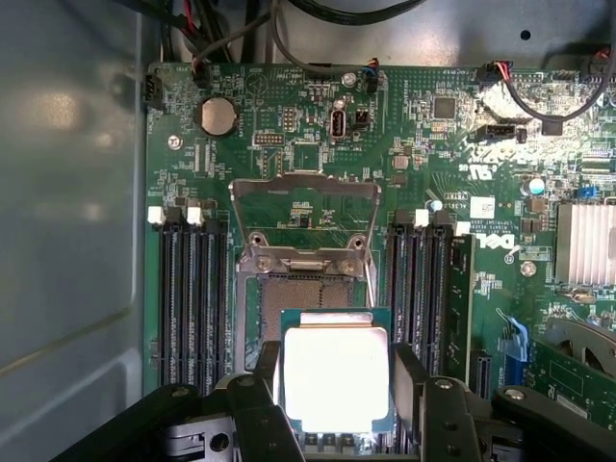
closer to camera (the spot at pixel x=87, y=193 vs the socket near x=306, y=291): spot at pixel x=87, y=193
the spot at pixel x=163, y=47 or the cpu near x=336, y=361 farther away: spot at pixel x=163, y=47
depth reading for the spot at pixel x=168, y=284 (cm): 21
